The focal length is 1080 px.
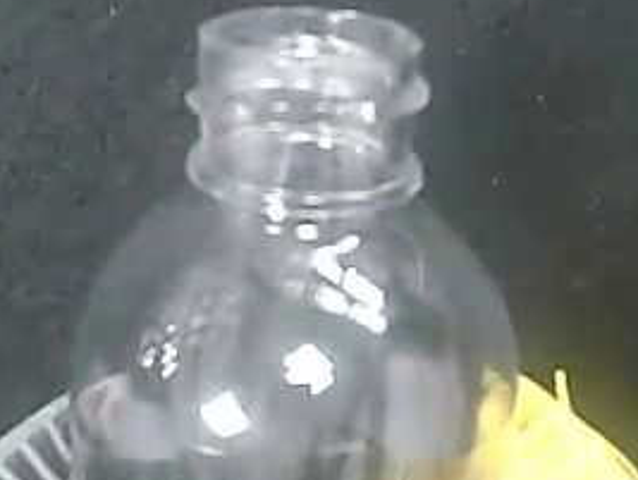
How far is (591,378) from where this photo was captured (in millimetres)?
148

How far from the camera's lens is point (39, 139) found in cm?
14.7

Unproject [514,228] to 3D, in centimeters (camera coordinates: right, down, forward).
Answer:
(2.6, -0.2, 14.5)

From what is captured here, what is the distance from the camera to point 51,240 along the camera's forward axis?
151 mm

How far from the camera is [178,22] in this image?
0.468ft

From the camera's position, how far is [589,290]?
146mm

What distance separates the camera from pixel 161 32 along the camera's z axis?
143 mm

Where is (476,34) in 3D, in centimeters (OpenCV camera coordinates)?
(2.0, -2.6, 14.0)

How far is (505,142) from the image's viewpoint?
142 millimetres

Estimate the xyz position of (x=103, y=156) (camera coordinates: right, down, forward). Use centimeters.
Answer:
(-2.9, -1.1, 14.7)

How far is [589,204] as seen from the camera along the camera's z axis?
0.14 meters

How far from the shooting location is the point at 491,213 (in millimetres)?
144
